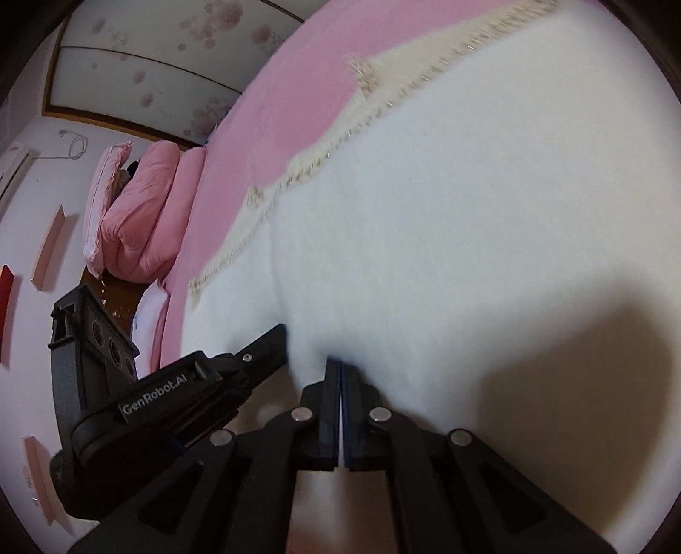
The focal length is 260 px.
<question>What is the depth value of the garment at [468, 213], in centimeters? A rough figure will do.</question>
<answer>10</answer>
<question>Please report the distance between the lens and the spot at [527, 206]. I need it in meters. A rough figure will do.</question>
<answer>0.08</answer>
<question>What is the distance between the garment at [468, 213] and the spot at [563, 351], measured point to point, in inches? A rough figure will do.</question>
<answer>3</answer>
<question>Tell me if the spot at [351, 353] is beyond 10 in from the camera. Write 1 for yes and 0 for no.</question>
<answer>0</answer>
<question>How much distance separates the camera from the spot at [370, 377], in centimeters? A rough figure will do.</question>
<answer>12</answer>
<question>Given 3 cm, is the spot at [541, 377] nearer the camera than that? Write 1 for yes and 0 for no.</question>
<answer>0</answer>
